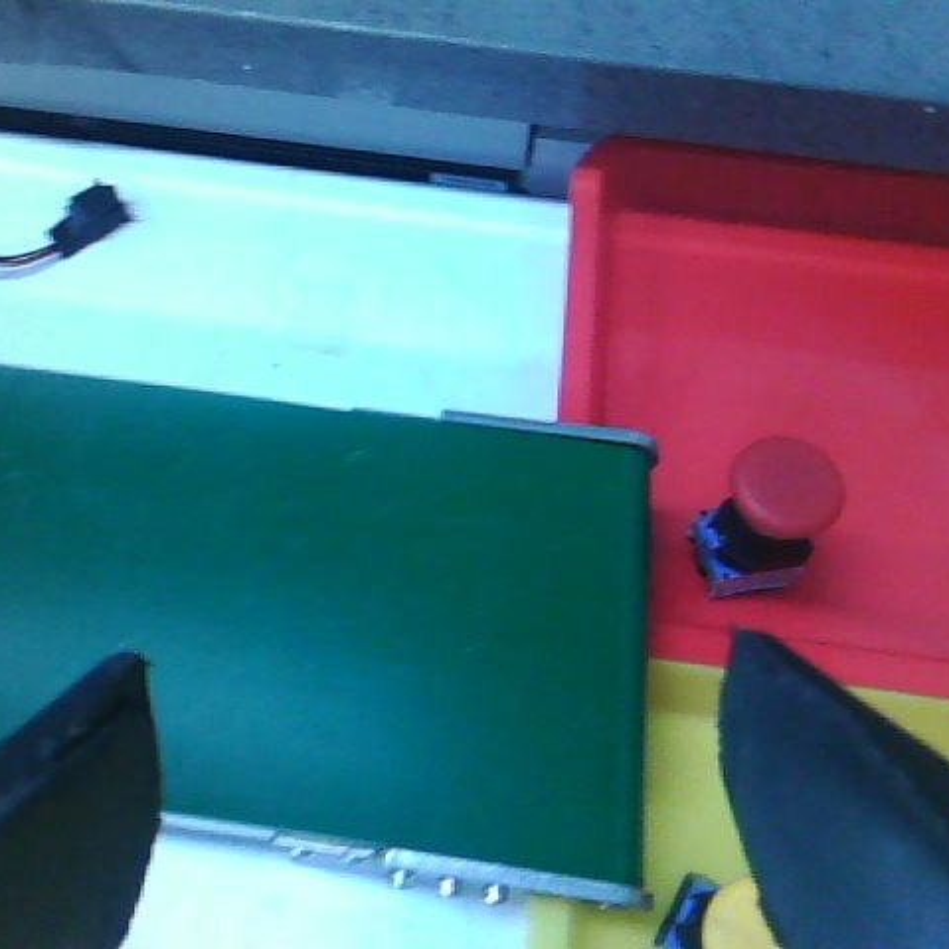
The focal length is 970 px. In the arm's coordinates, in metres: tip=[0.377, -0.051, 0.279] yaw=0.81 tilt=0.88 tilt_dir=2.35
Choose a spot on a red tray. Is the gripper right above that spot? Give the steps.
Red tray: at (872, 315)
Spot straight below the gripper: (428, 913)
Offset right in the image ≈ 0.209 m
Offset up in the image ≈ 0.250 m
Image right, in the arm's axes = (cos(yaw), sin(yaw)) = (cos(0.81), sin(0.81)) = (0.689, 0.724)
Image up, in the arm's axes = (-sin(yaw), cos(yaw)) = (-0.724, 0.689)
Move = offset right × image right + offset up × image up = 0.209 × (0.689, 0.724) + 0.250 × (-0.724, 0.689) = (-0.037, 0.324) m
Target = tip + move = (0.377, -0.051) + (-0.037, 0.324) = (0.340, 0.273) m
Distance to move = √((-0.037)² + 0.324²) = 0.326 m
Lined up (within 0.02 m)? 0.326 ≥ 0.02, so no
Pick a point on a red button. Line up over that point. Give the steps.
Red button: at (783, 483)
Spot straight below the gripper: (428, 913)
Offset right in the image ≈ 0.121 m
Offset up in the image ≈ 0.125 m
Image right, in the arm's axes = (cos(yaw), sin(yaw)) = (cos(0.81), sin(0.81)) = (0.689, 0.724)
Image up, in the arm's axes = (-sin(yaw), cos(yaw)) = (-0.724, 0.689)
Move = offset right × image right + offset up × image up = 0.121 × (0.689, 0.724) + 0.125 × (-0.724, 0.689) = (-0.007, 0.174) m
Target = tip + move = (0.377, -0.051) + (-0.007, 0.174) = (0.370, 0.123) m
Distance to move = √((-0.007)² + 0.174²) = 0.174 m
Lined up before the move (within 0.02 m)? 0.174 ≥ 0.02, so no
